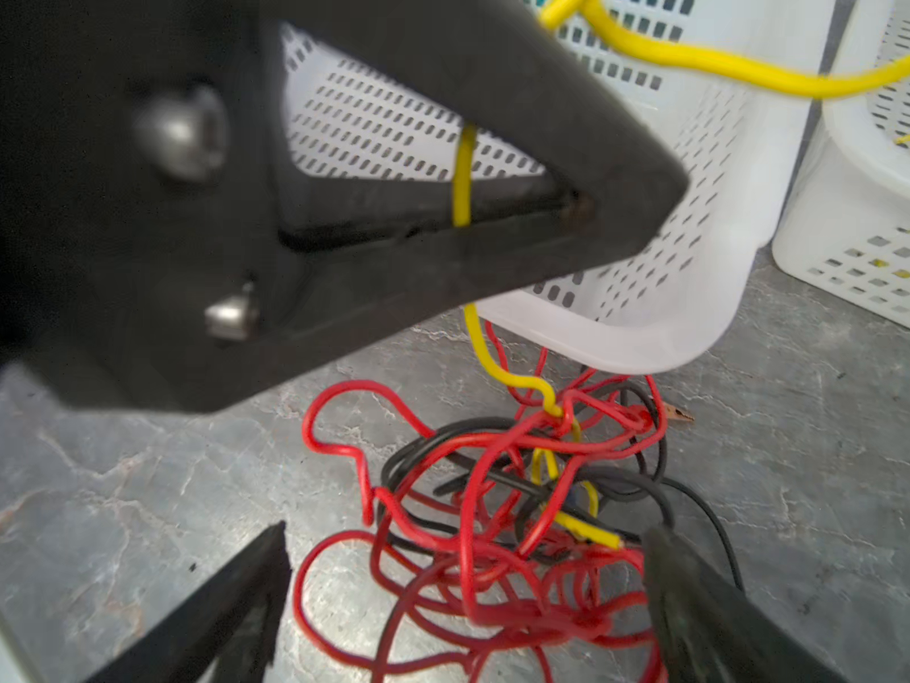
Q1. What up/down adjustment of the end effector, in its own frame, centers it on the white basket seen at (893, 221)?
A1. Up 54 mm.

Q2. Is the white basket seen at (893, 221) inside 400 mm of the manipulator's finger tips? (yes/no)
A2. Yes.

